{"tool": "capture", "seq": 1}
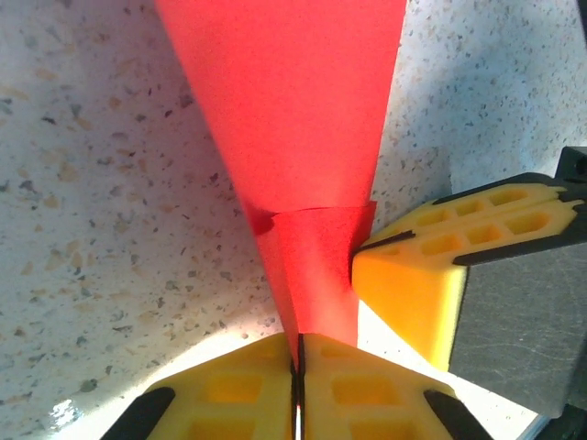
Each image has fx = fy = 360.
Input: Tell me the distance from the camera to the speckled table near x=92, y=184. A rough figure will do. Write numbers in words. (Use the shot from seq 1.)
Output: eight centimetres
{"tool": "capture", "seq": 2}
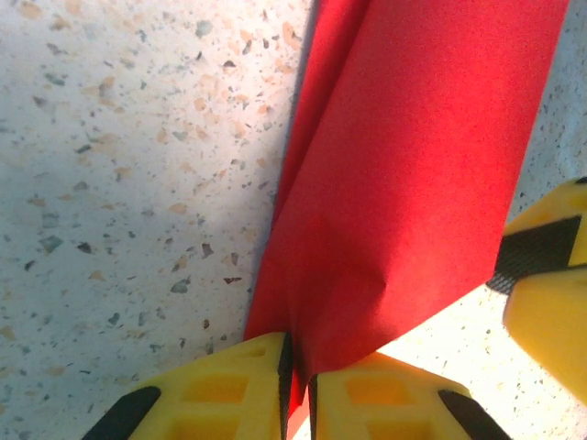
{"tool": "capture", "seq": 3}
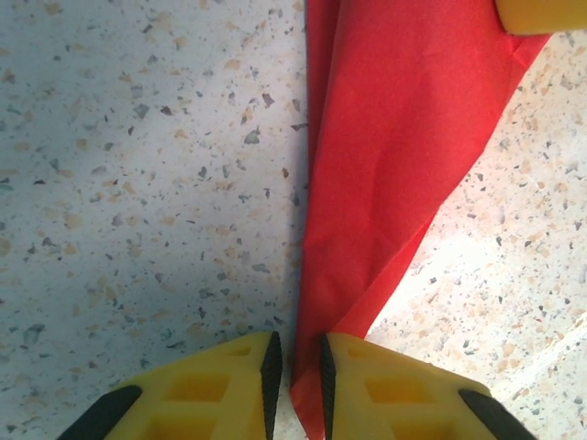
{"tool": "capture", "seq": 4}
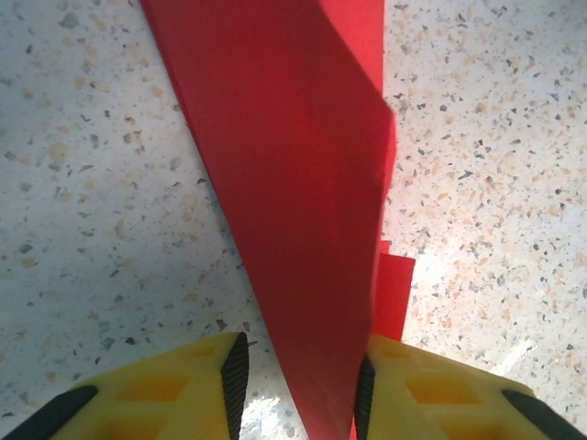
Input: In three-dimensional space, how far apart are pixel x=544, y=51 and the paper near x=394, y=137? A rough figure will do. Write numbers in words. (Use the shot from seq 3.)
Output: five centimetres
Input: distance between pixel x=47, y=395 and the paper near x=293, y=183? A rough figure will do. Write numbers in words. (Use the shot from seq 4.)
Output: nine centimetres
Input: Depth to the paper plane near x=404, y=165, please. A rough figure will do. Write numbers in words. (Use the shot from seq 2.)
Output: seven centimetres
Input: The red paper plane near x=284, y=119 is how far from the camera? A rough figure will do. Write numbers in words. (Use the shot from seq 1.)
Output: ten centimetres
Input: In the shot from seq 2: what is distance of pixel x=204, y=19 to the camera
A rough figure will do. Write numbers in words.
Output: seven centimetres
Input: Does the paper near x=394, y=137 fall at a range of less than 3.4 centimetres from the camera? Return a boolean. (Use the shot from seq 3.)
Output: false
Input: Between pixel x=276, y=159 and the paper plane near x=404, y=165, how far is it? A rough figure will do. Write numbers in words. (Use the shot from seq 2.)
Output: three centimetres
